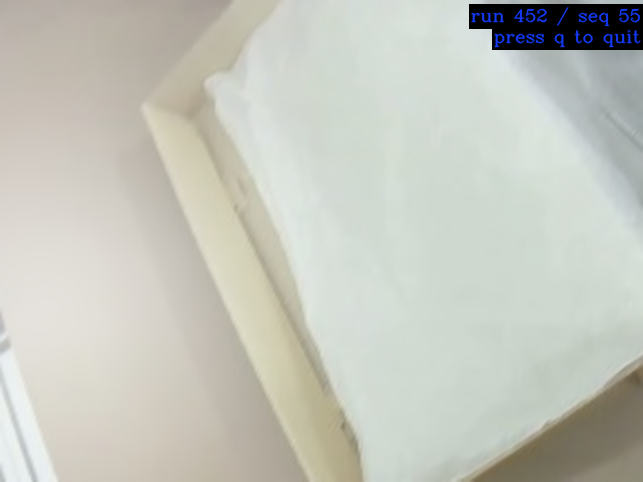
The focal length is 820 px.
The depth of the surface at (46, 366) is 573 millimetres.
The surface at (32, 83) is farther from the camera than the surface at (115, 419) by 168 millimetres.
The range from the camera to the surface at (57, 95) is 689 millimetres.
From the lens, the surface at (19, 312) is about 599 millimetres away.
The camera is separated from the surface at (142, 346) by 556 millimetres.
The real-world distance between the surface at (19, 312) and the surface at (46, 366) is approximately 54 millimetres.
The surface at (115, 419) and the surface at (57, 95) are 304 millimetres apart.
